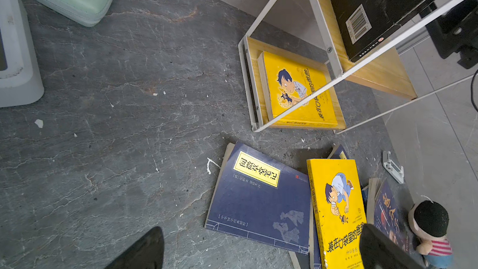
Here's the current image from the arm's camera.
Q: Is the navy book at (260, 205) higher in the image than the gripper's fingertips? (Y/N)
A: Y
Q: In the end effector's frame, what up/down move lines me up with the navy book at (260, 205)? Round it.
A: 0.17 m down
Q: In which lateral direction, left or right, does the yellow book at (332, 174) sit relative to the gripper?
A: right
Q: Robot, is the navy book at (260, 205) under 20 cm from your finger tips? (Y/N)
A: N
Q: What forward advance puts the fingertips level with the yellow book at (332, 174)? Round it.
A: roughly 0.28 m
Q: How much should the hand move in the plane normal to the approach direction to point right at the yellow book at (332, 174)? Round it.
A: 0.16 m to the right; 0.19 m down
